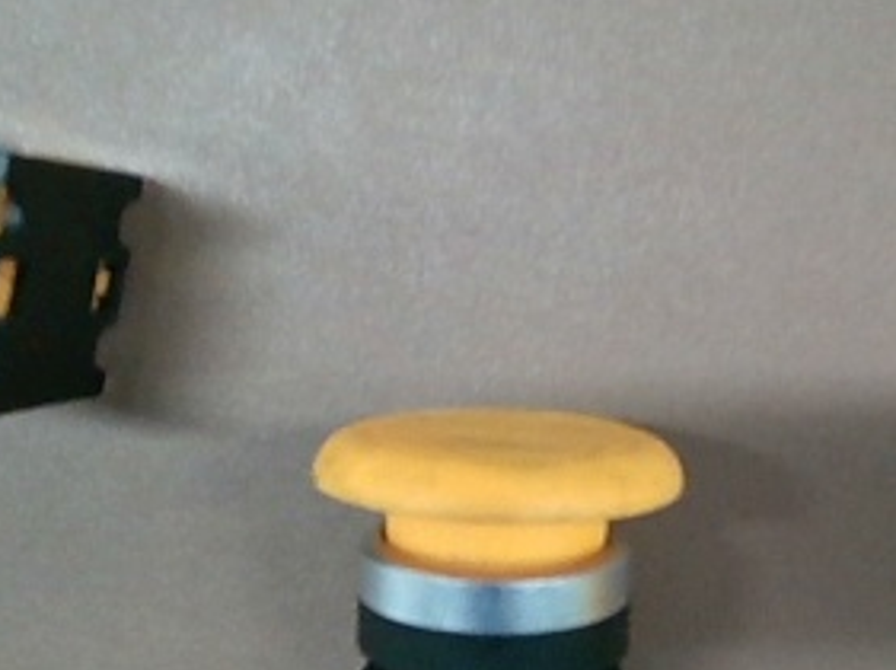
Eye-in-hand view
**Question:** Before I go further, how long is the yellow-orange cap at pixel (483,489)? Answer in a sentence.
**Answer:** The overall length of the yellow-orange cap at pixel (483,489) works out to 3.9 cm.

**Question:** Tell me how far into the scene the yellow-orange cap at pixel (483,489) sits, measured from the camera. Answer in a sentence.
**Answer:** The distance between the lens and the yellow-orange cap at pixel (483,489) is 12.6 cm.

